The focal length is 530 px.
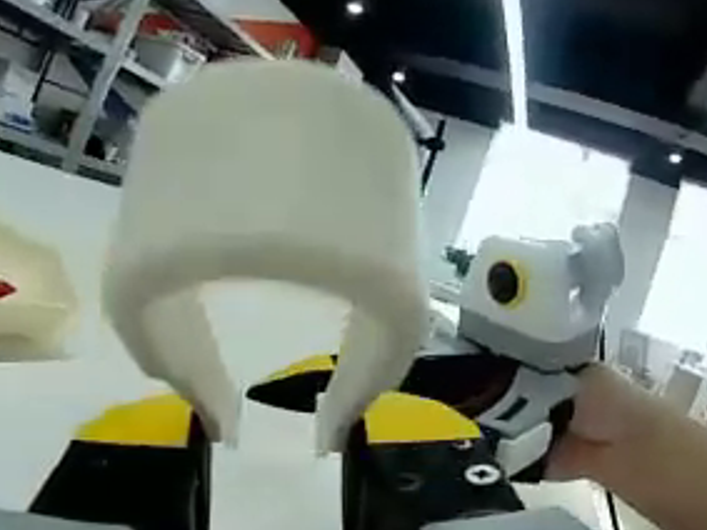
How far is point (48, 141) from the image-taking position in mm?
2098

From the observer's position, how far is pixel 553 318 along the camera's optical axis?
24.1 centimetres

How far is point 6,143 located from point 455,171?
15.228 ft

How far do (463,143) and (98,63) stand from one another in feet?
13.99

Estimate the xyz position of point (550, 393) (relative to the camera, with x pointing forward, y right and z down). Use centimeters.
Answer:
(24.8, 9.9, 6.7)

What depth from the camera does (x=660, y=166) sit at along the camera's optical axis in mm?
5330

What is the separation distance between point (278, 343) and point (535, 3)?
3864 mm

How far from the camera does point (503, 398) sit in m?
0.25

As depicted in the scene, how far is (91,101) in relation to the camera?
218.9cm

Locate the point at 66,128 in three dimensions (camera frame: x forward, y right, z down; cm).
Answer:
(259.2, -162.0, -73.0)

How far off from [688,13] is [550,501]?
3699mm

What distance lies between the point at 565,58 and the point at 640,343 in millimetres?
2943

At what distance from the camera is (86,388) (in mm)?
267

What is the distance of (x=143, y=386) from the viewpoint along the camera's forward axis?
30.9cm

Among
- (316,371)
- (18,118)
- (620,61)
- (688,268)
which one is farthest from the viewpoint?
(688,268)

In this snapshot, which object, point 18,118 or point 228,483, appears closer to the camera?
point 228,483

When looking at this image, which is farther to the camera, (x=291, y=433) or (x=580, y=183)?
(x=580, y=183)

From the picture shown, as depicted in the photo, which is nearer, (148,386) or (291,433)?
(148,386)

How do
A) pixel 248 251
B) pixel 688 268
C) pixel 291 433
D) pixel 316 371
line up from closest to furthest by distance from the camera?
pixel 248 251
pixel 316 371
pixel 291 433
pixel 688 268

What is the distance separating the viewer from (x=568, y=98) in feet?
15.52

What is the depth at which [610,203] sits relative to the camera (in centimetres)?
541.8

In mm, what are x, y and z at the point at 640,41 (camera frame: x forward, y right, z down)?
(3391, 2303, -1567)

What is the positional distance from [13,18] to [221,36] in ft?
5.03
